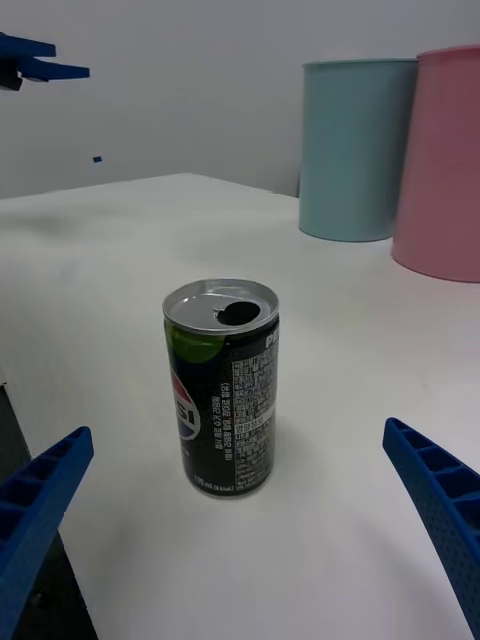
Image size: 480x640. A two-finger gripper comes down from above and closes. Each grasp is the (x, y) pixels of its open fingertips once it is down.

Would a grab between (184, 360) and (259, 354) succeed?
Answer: No

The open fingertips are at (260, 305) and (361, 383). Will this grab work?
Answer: No

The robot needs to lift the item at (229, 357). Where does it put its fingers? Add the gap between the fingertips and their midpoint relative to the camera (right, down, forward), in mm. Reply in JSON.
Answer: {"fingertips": [[145, 360], [299, 354]], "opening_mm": 73, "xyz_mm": [-6, 16, 188]}

